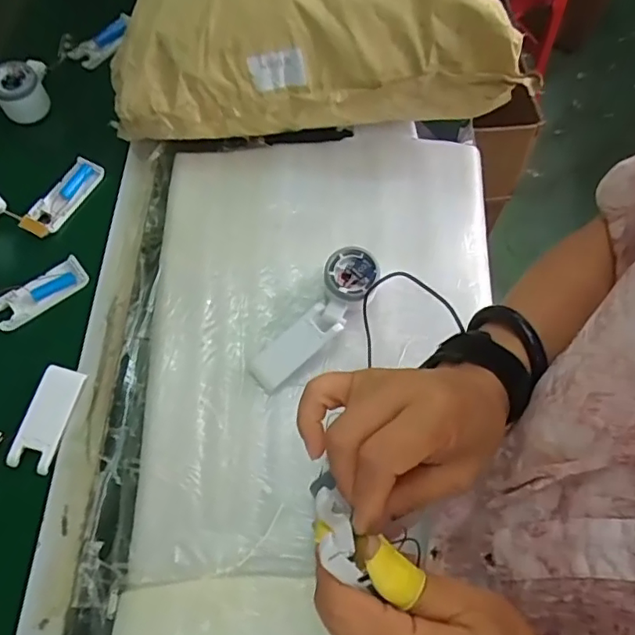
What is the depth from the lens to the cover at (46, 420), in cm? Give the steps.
Opposite edges: (56, 365), (14, 468)
Physical span across the line of sight ≈ 11.2 cm
Span in the image = √((56 − 14)² + (468 − 365)²) = 111 px
Focal length ≈ 550 px
Distance = focal length × physical span / span in the image = 550 × 11.2 / 111 = 55.5 cm
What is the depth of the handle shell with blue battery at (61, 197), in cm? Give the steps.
Opposite edges: (96, 164), (32, 233)
Physical span across the line of sight ≈ 11.5 cm
Span in the image = √((96 − 32)² + (233 − 164)²) = 94 px
Distance = focal length × physical span / span in the image = 550 × 11.5 / 94 = 67.3 cm
